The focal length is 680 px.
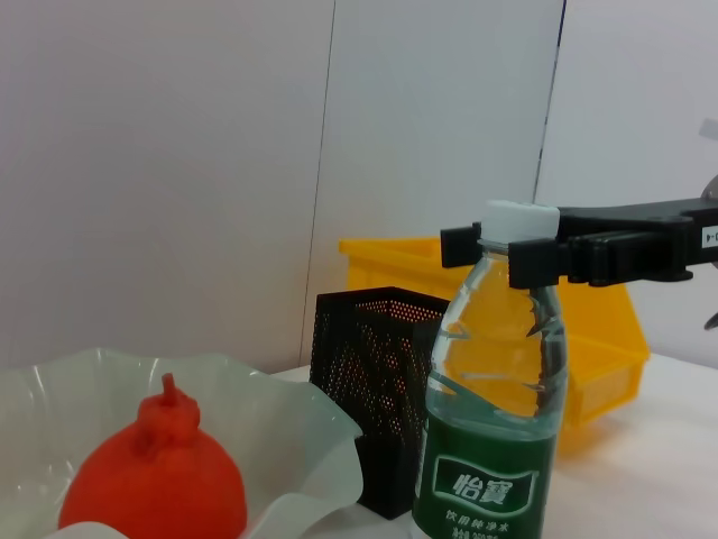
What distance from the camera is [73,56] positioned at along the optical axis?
0.42 metres

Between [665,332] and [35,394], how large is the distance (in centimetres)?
69.3

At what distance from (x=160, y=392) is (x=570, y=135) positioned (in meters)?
0.64

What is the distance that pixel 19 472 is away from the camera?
1.183ft

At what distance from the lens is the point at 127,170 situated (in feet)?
1.51

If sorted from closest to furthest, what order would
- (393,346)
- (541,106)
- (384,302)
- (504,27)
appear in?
(393,346)
(384,302)
(504,27)
(541,106)

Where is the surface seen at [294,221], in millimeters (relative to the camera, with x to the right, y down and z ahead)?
(-49, -43, 583)

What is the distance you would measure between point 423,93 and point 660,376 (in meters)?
0.38

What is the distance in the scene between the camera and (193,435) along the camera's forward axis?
30.6cm

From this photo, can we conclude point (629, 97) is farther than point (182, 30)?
Yes

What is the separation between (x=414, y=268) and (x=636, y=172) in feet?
1.42

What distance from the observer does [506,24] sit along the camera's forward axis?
76.8 centimetres

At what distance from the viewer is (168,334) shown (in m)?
0.51

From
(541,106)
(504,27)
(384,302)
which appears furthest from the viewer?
(541,106)

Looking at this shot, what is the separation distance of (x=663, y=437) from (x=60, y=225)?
0.47 metres

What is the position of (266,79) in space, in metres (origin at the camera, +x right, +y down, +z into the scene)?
(-0.066, -0.150, 0.533)

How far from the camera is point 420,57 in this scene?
0.67 metres

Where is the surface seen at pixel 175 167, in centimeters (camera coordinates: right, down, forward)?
(-12.5, -7.4, 48.7)

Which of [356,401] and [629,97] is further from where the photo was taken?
[629,97]

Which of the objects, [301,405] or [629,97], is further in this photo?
[629,97]

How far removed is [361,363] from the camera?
375 millimetres

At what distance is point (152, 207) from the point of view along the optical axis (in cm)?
47.9

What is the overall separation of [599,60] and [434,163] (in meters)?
0.28
